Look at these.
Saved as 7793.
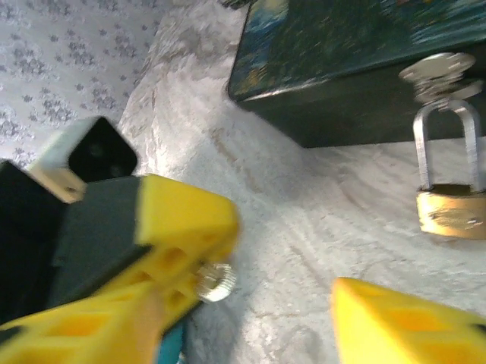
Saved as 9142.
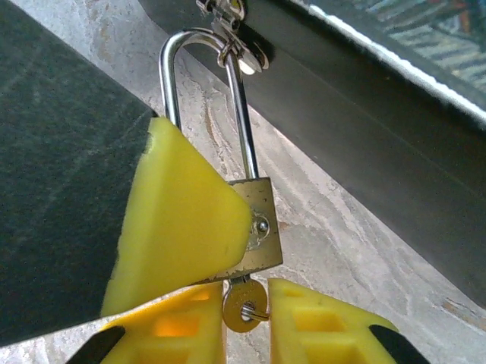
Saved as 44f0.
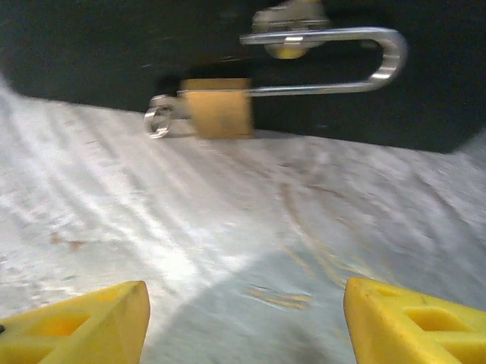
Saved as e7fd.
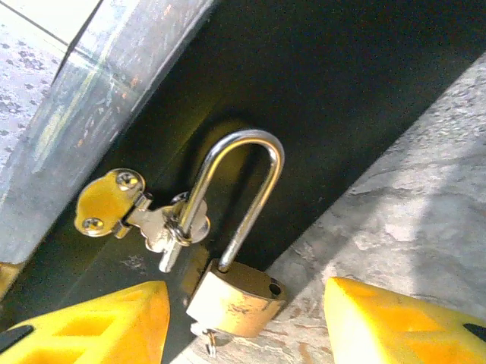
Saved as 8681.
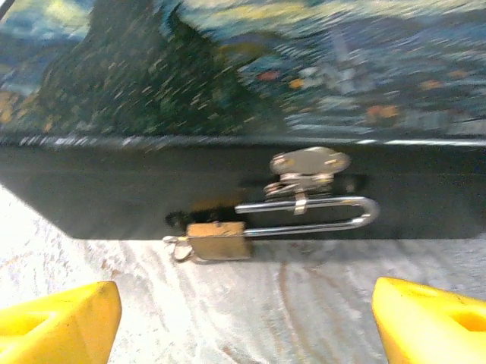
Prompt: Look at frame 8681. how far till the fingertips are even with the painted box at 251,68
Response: 4.3 cm from the fingertips.

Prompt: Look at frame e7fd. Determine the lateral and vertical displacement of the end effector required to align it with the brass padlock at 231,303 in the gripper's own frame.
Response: Move 0.6 cm to the left and 1.3 cm down.

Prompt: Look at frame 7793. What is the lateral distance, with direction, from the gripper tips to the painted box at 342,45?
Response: Looks like 4.6 cm to the right.

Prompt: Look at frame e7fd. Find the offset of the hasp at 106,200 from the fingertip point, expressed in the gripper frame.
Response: 3.9 cm to the left, 3.2 cm up and 0.3 cm forward to reach the hasp at 106,200.

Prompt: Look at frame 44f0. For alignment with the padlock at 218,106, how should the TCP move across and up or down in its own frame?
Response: 1.1 cm to the left and 4.8 cm up in the gripper's frame.

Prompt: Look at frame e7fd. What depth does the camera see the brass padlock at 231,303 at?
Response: 10.6 cm from the camera.

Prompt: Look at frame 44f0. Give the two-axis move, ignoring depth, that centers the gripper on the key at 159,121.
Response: Adjust 4.0 cm to the left and 3.9 cm up.

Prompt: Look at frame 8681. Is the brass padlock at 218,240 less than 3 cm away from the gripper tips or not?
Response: no

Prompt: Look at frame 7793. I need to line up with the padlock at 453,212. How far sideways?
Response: Roughly 10.4 cm to the right.

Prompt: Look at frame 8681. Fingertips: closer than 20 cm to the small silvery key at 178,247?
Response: yes

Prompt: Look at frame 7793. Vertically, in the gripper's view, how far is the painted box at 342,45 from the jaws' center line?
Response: Looks like 7.0 cm up.

